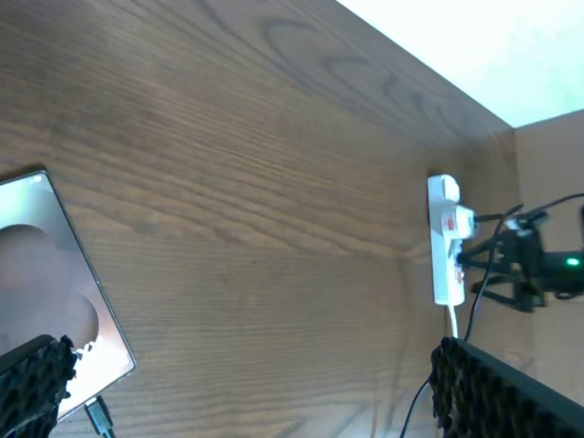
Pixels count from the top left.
Laterally, the phone at <4, 237> lies away from the gripper tips by 162 millimetres left.
The forward distance from the fingertips along the tool axis to the phone at <4, 237> is 154 millimetres.
